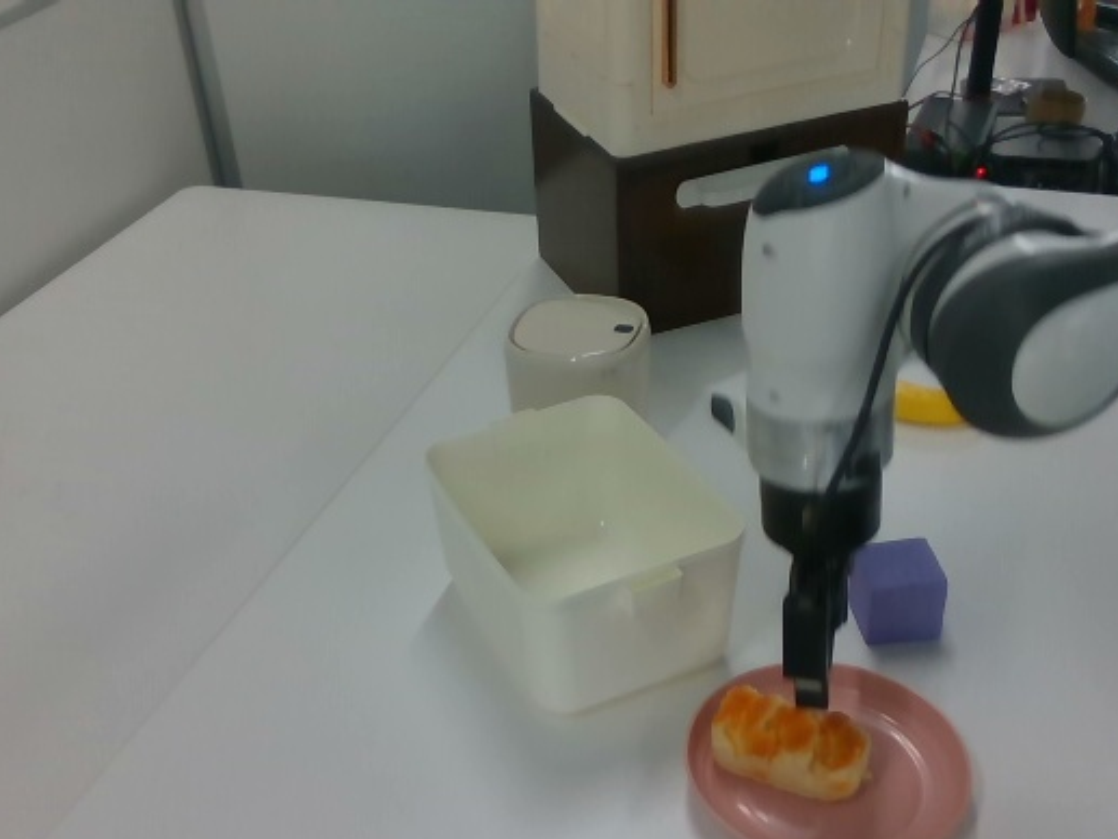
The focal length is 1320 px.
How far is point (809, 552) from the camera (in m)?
0.814
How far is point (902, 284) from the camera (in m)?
0.734
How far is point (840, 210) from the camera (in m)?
0.687
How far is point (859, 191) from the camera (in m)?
0.688
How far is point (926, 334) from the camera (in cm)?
70.8
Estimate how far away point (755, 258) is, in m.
0.721
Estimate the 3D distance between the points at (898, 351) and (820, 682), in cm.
22.5
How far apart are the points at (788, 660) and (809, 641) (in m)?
0.021
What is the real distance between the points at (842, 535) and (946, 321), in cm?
16.9
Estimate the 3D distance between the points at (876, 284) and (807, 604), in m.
0.201
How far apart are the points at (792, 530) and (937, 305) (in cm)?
17.5
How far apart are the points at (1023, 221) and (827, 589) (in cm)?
24.9
